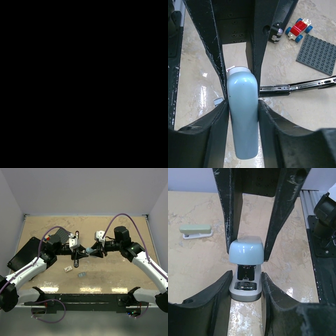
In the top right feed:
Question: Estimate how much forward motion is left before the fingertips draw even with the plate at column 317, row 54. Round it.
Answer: 31 centimetres.

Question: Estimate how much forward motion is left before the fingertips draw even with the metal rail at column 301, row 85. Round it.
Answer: 18 centimetres.

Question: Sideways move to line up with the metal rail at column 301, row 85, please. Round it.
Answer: Right 17 centimetres.

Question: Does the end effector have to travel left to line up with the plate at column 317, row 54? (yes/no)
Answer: No.

